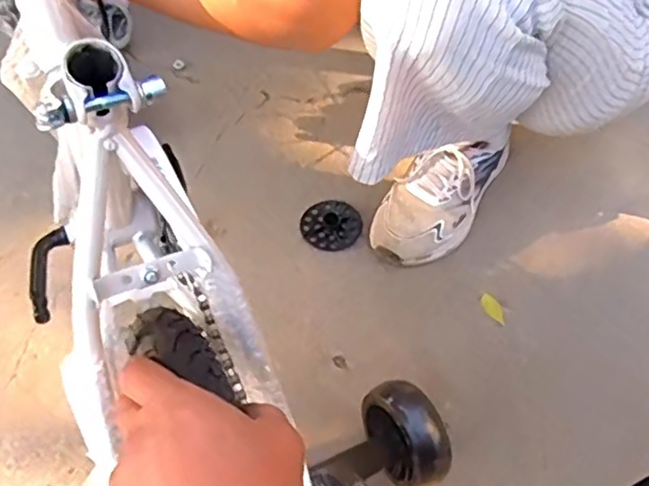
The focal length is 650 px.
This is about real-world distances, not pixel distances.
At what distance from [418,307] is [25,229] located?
1.567 feet

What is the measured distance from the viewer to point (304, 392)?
2.272 ft

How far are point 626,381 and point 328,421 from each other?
33.4cm

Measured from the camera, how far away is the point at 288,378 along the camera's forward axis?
2.305 feet

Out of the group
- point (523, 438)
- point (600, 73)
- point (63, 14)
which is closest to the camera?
point (63, 14)

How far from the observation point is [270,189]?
853mm

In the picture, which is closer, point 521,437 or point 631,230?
point 521,437

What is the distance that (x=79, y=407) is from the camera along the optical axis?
405mm

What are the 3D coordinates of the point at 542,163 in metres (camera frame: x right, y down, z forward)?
(0.286, -0.104, 0.843)

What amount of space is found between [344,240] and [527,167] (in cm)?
26.1

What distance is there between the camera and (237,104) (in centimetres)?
91.8

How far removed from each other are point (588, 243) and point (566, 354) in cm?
15.7

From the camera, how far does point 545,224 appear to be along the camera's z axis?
81.7 centimetres

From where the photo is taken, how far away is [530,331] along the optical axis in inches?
29.51

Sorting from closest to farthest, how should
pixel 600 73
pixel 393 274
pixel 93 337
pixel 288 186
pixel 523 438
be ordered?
pixel 93 337 < pixel 600 73 < pixel 523 438 < pixel 393 274 < pixel 288 186

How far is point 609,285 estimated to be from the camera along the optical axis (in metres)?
0.788

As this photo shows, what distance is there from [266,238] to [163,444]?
19.48 inches

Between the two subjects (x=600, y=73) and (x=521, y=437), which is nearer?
(x=600, y=73)

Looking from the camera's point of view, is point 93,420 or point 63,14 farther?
point 63,14

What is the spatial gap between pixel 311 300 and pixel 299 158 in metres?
0.216

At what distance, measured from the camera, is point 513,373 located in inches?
28.57

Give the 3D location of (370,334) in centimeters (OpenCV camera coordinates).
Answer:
(5.2, 10.3, 74.1)

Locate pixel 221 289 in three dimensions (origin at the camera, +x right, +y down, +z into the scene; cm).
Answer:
(-6.7, 3.0, 42.3)
